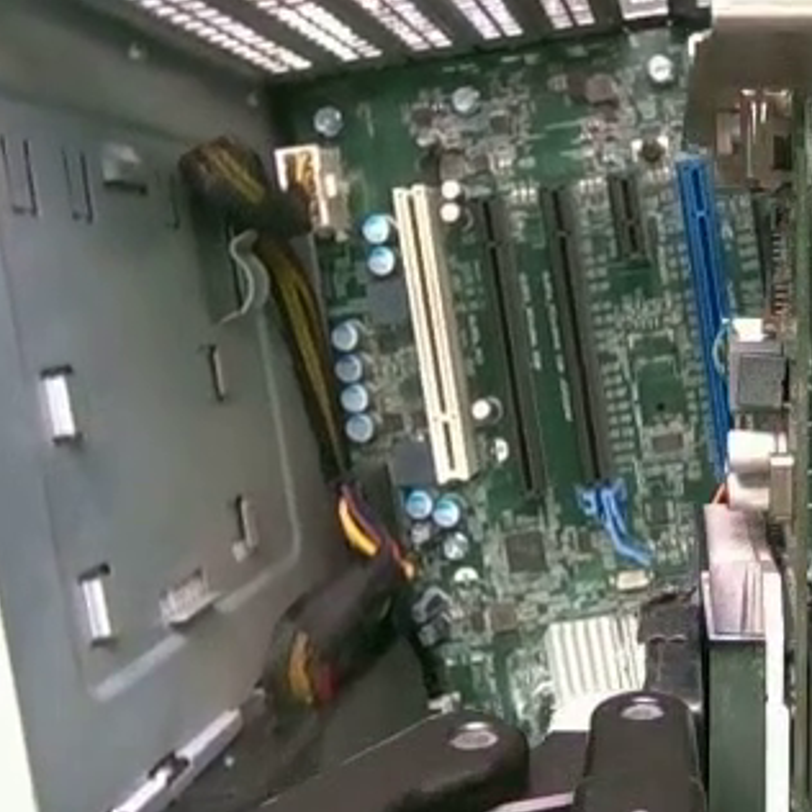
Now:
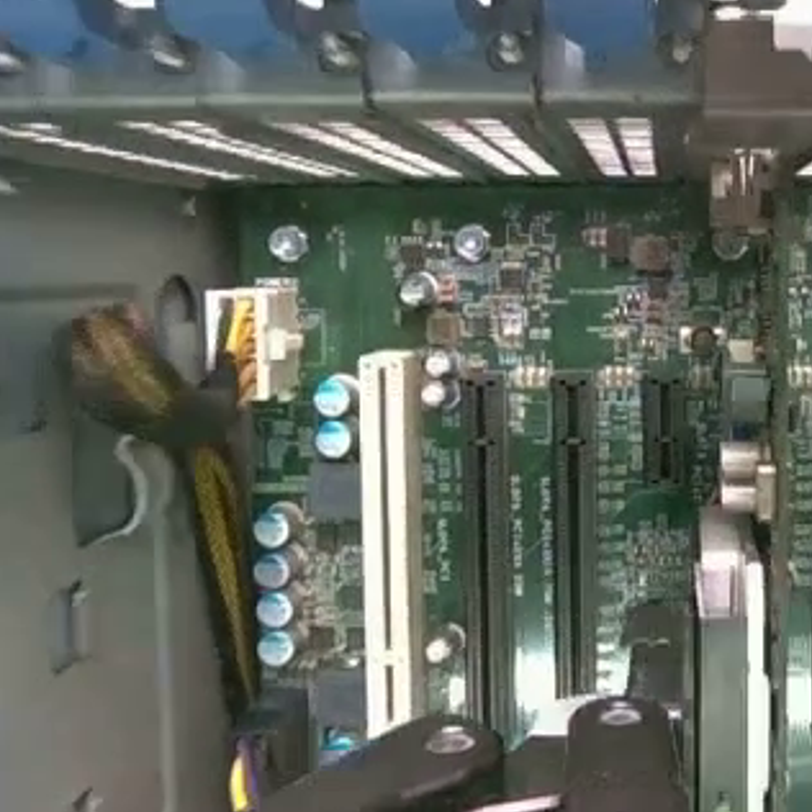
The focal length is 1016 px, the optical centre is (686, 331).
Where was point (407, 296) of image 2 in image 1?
[422, 142]
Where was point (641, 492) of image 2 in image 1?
[620, 273]
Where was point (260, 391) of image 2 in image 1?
[323, 221]
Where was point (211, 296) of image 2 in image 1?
[279, 154]
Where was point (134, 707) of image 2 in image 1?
[263, 452]
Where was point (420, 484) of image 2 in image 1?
[451, 287]
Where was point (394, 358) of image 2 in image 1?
[418, 188]
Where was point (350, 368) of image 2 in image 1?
[387, 206]
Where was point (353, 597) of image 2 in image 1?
[412, 387]
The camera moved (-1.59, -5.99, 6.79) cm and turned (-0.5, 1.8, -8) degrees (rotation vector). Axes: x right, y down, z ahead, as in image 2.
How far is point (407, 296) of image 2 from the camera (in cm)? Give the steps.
In image 1: (422, 142)
Lens distortion: small
Without the rotation = (422, 142) rotated by (0.5, -1.8, 8) degrees = (417, 94)
Disparity in y = 94 - 296 = -202 px
Pixels from centre = 94 - 331 = -237 px
Depth = (focal length * move down - pixels from centre * move ahead) / disparity = (1016 * (-5.99) - (-237) * 6.79) / (-202) = (-6085.84 - (-1609.23)) / (-202) = -4476.61 / (-202) = 22.2 cm
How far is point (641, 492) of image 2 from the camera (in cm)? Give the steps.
In image 1: (620, 273)
Lens distortion: small
Without the rotation = (620, 273) rotated by (0.5, -1.8, 8) degrees = (597, 253)
Disparity in y = 253 - 492 = -239 px
Pixels from centre = 253 - 331 = -78 px
Depth = (focal length * move down - pixels from centre * move ahead) / disparity = (1016 * (-5.99) - (-78) * 6.79) / (-239) = (-6085.84 - (-529.62)) / (-239) = -5556.22 / (-239) = 23.2 cm
